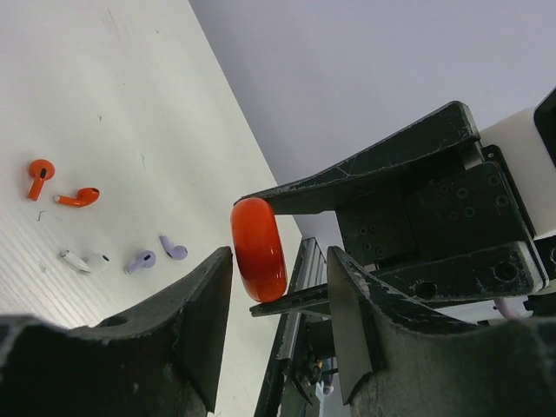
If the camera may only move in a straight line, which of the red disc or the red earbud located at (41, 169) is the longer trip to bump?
the red earbud

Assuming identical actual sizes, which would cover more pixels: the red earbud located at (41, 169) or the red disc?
the red disc

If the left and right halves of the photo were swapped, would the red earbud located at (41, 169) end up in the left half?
no

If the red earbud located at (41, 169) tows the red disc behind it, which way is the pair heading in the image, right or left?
left

